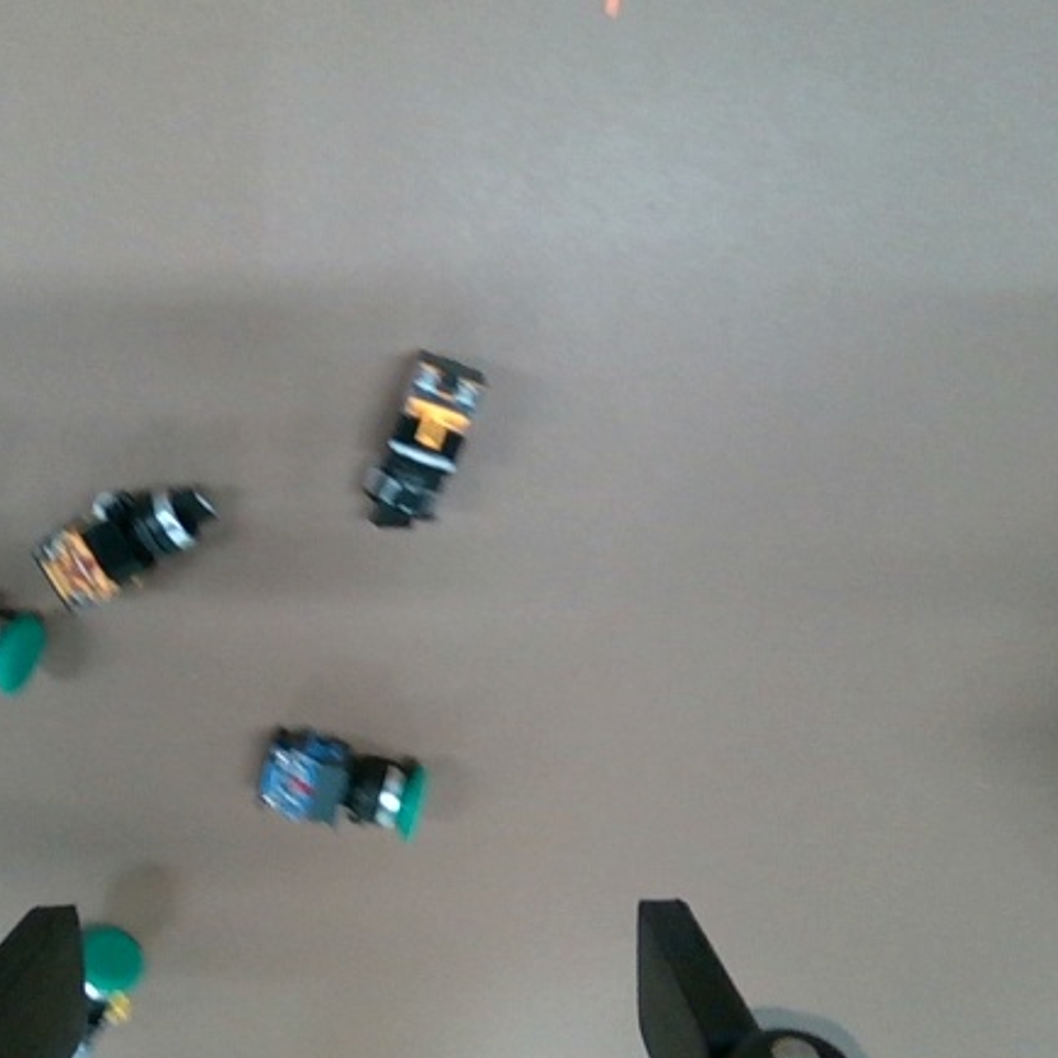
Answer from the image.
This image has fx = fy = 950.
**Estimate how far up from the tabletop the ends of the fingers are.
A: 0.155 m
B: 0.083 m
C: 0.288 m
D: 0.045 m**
C: 0.288 m

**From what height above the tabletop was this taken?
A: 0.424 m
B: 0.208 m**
A: 0.424 m

